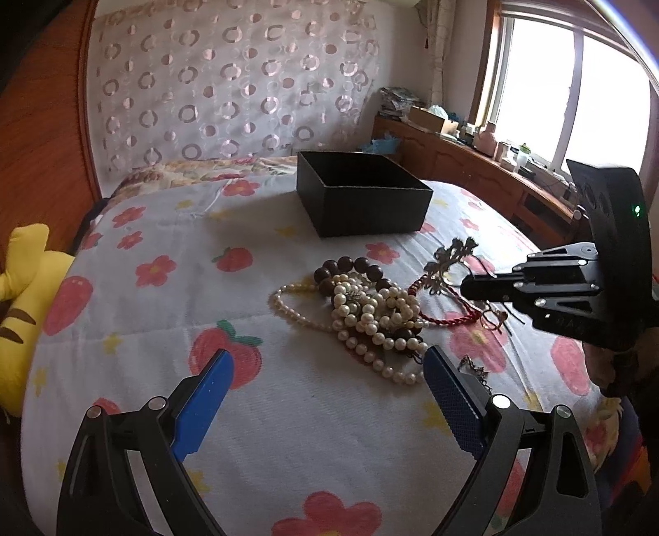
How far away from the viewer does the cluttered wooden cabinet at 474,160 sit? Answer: Roughly 122.6 centimeters.
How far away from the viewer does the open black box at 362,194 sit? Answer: Roughly 23.3 centimeters.
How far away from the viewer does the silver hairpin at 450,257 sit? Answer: Roughly 17.7 centimeters.
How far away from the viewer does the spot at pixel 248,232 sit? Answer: Roughly 25.0 centimeters.
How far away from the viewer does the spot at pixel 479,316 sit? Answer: Roughly 19.9 centimeters.
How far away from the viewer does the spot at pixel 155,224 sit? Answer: Roughly 24.9 centimeters.
